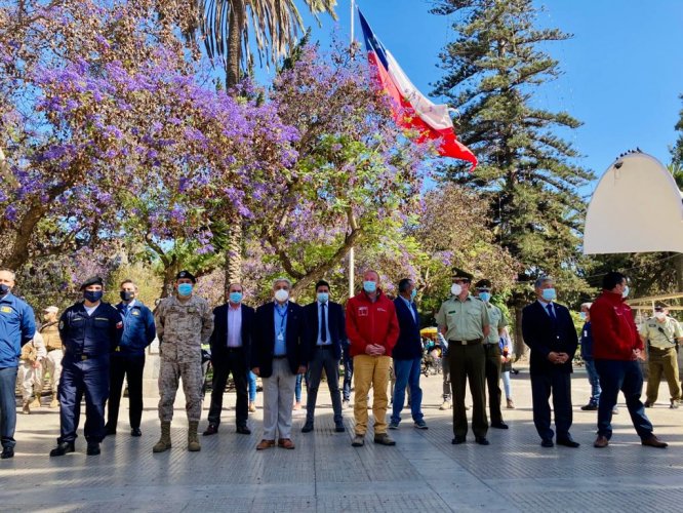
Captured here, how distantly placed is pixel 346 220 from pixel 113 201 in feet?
28.0

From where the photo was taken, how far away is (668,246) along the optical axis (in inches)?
405

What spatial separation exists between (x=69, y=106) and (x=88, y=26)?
173 centimetres

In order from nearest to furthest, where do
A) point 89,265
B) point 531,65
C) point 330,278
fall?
1. point 89,265
2. point 330,278
3. point 531,65

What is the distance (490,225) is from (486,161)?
3.83 metres

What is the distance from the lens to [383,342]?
23.3ft

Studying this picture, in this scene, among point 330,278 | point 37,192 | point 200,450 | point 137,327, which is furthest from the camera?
point 330,278

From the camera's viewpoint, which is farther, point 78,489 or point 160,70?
point 160,70

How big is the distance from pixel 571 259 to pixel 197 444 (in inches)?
1297

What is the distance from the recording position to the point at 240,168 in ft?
42.1

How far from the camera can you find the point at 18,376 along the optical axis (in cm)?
1088

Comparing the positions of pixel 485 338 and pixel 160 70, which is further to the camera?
pixel 160 70

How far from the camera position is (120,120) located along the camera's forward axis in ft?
32.4

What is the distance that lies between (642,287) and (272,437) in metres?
31.7

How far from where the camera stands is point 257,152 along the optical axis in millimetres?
13469

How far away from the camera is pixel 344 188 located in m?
15.1

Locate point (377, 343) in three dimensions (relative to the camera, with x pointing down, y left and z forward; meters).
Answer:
(0.99, -0.42, 7.06)

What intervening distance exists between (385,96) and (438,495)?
40.9 ft

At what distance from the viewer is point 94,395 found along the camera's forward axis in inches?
267

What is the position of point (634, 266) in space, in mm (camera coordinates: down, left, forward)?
(533, -16020, 33750)

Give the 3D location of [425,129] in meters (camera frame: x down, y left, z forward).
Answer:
(-3.62, -2.39, 17.62)

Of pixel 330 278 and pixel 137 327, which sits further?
pixel 330 278

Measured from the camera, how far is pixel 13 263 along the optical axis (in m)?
10.0
